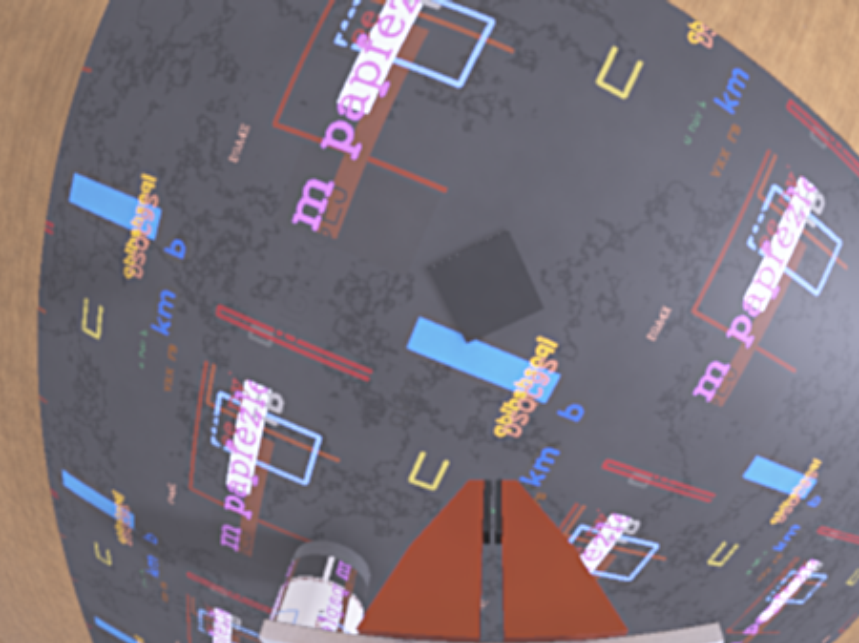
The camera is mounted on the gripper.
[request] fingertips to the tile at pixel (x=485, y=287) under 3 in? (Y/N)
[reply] N
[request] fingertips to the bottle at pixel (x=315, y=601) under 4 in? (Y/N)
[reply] N
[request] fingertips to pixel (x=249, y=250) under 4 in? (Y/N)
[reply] N
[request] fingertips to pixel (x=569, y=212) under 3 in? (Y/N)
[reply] N
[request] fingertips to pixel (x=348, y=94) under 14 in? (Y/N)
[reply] Y
